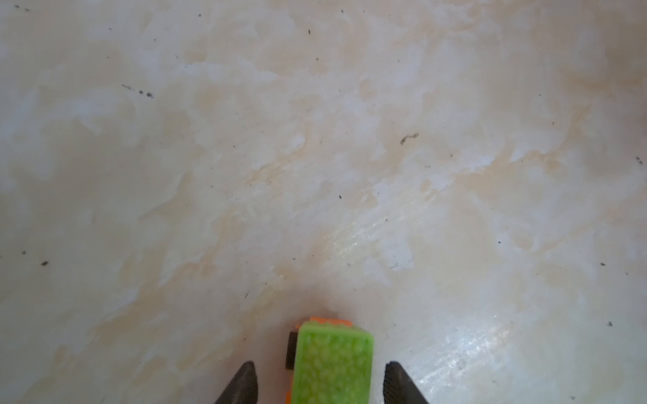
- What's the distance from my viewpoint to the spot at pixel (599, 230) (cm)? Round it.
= 13
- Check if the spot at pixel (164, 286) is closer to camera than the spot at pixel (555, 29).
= yep
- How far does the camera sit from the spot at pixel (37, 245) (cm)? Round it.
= 11
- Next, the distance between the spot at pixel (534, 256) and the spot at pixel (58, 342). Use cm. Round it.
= 21
